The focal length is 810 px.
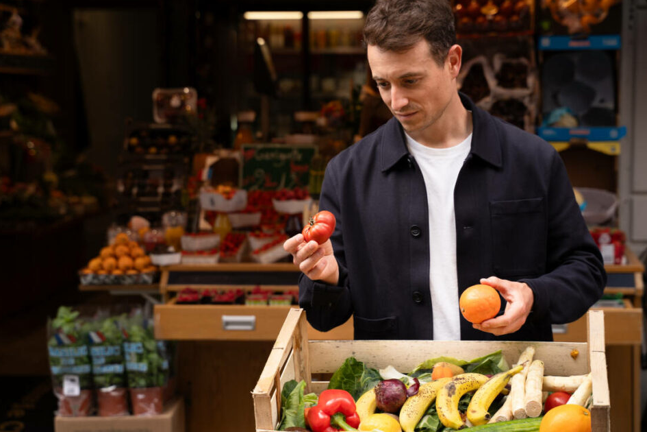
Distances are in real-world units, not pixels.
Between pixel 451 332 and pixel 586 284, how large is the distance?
32cm

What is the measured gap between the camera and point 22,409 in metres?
4.81

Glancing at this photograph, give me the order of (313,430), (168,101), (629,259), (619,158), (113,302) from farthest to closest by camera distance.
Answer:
(113,302)
(168,101)
(619,158)
(629,259)
(313,430)

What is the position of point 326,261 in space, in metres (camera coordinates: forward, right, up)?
(1.69, 0.01, -0.09)

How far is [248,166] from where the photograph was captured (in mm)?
4721

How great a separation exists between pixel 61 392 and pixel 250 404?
89 centimetres

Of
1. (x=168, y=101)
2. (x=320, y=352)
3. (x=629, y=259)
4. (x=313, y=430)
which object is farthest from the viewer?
(x=168, y=101)

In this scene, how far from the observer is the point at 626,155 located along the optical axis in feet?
15.2

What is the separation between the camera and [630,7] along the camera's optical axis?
4.53m

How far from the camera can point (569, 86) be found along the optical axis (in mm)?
4276

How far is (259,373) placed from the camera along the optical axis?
155 inches

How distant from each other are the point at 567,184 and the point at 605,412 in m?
0.78

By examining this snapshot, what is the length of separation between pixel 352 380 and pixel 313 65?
8692mm

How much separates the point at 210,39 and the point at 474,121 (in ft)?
25.5

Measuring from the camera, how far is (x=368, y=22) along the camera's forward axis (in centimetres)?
168

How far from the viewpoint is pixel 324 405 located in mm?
1487

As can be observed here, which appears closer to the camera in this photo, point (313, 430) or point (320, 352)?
point (313, 430)

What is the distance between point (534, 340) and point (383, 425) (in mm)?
607

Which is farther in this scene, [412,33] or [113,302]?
[113,302]

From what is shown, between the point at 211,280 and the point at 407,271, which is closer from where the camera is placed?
the point at 407,271

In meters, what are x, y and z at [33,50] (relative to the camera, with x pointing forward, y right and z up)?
(8.03, -2.89, 1.64)

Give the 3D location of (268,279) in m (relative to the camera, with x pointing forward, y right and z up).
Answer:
(3.87, -0.26, -0.30)

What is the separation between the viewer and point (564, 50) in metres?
4.31
